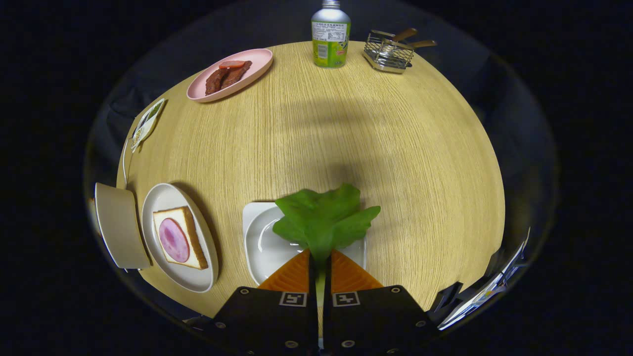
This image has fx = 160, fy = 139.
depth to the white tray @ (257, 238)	18 centimeters
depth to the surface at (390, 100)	22 centimeters
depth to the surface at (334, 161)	20 centimeters
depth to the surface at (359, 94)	22 centimeters
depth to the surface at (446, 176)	19 centimeters
